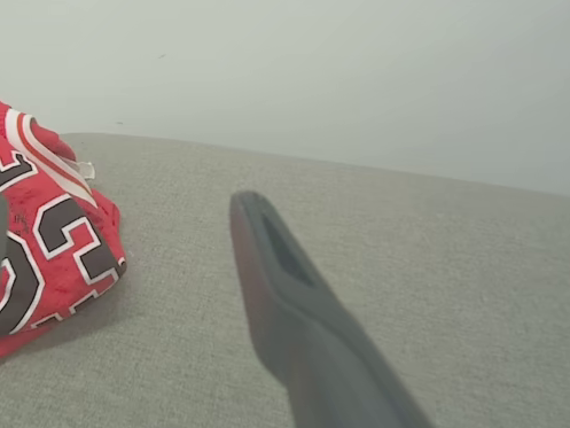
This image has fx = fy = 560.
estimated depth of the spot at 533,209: 52.7 cm
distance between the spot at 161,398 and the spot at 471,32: 59.5 cm
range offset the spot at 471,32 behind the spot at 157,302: 37.2 cm
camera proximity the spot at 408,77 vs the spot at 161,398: the spot at 161,398
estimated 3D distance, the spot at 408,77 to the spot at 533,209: 27.6 cm
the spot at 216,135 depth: 80.5 cm
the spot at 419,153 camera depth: 78.5 cm
